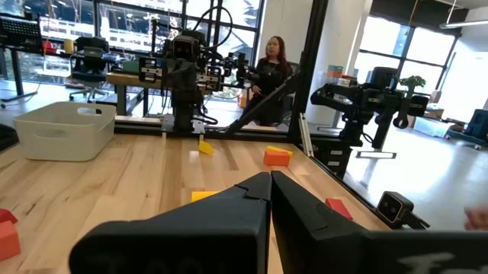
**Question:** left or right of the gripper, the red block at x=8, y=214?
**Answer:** Left

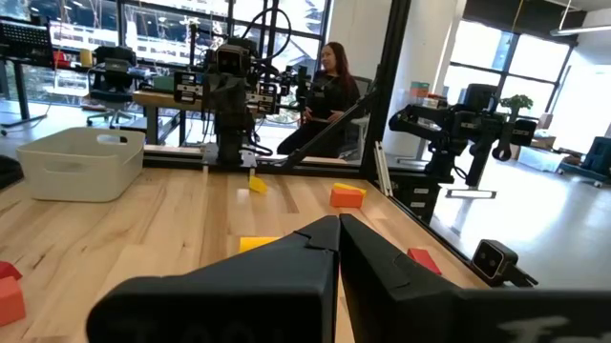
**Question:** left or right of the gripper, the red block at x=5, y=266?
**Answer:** Left

